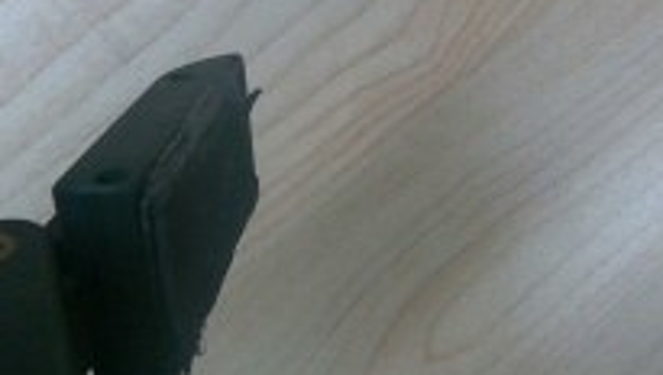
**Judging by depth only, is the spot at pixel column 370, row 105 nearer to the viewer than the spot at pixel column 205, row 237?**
no

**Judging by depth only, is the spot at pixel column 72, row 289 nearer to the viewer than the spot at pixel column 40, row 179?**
yes

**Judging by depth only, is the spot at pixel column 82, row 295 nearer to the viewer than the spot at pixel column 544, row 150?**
yes

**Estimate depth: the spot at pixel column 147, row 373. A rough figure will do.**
0.08 metres

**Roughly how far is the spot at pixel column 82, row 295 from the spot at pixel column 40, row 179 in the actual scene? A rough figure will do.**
0.11 metres

